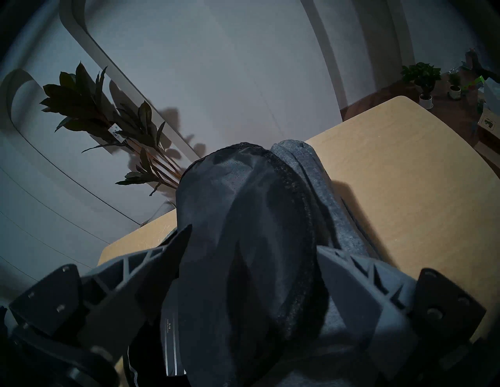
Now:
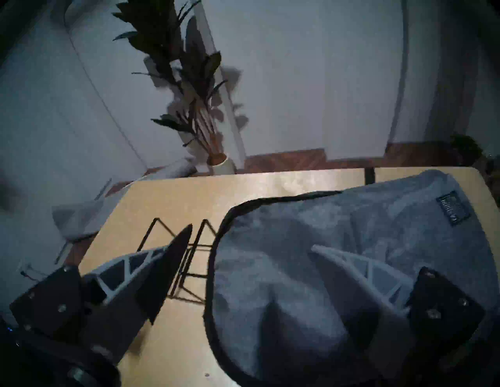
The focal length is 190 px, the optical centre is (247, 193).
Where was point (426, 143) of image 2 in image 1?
[381, 91]
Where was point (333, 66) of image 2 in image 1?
[250, 66]
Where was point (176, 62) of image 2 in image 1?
[114, 126]
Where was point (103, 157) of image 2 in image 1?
[97, 230]
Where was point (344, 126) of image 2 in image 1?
[289, 114]
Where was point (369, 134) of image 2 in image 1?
[318, 110]
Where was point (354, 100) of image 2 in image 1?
[286, 87]
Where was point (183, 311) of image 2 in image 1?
hidden
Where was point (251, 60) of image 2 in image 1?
[180, 94]
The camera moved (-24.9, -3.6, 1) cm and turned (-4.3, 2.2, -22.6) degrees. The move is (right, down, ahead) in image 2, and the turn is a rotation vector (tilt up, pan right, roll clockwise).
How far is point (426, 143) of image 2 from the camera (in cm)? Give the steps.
Same point in image 1: (381, 91)
Lens distortion: too large to triangulate
Depth ≈ 151.7 cm
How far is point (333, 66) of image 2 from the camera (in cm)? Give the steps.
Same point in image 1: (250, 66)
Lens distortion: too large to triangulate
Depth ≈ 113.6 cm
